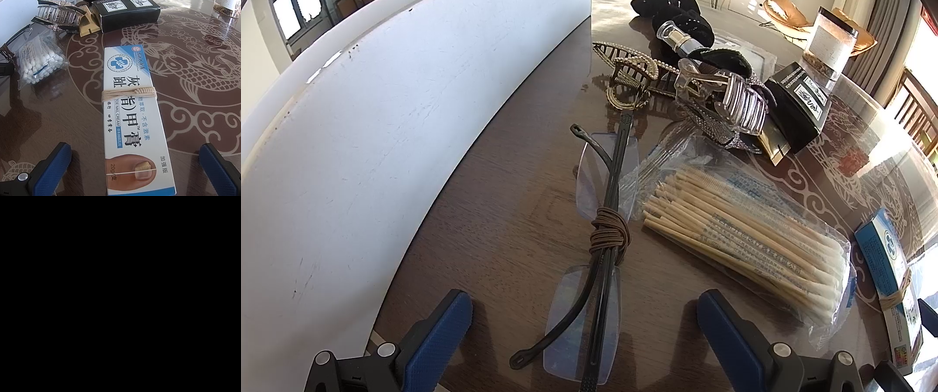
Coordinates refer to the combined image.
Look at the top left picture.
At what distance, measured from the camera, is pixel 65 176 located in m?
0.104

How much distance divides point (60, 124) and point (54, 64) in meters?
0.071

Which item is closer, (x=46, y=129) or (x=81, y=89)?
(x=46, y=129)

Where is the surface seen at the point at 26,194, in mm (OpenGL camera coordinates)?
(-48, -47, -53)

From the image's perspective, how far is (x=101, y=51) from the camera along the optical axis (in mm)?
196

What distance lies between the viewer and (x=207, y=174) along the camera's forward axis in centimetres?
8.5

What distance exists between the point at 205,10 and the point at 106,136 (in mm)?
392

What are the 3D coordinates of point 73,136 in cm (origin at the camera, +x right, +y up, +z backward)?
(-4.2, -3.3, -12.6)

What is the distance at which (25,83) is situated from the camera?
148 mm

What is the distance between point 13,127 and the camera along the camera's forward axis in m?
0.136

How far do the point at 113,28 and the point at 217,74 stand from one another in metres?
0.169

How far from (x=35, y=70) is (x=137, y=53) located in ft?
0.372

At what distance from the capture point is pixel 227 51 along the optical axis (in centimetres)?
18.6

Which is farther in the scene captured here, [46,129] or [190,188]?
[46,129]

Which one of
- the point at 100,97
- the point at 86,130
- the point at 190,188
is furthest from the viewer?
the point at 100,97

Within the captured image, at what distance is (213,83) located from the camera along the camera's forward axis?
149mm

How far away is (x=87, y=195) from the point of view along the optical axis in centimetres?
9.5
